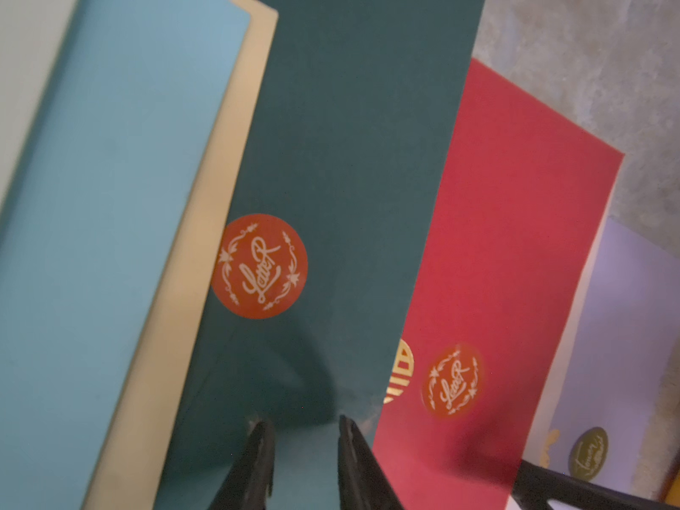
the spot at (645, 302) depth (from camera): 16.9 cm
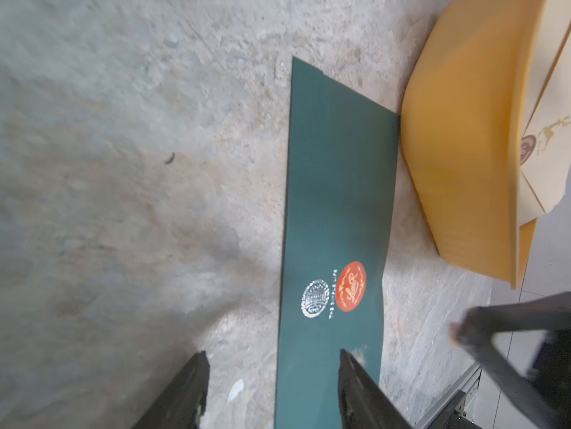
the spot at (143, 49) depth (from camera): 7.2 cm
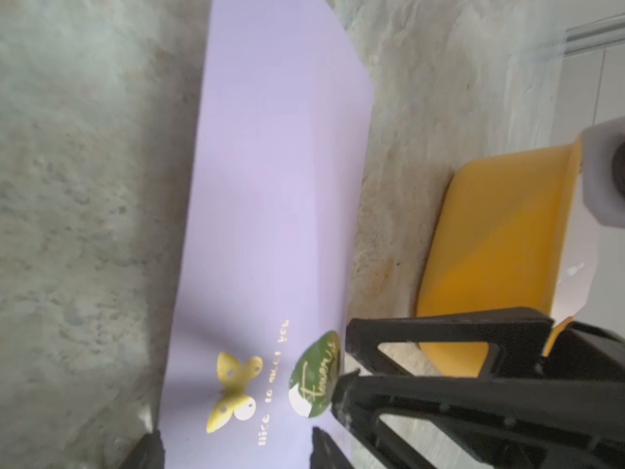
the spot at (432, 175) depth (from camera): 22.8 cm
